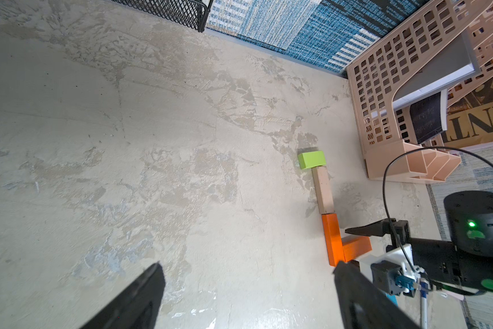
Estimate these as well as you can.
the short lime green block at 311,159 lateral side = right
the short lime green block at 311,159 distance along gripper axis (mm) = 288
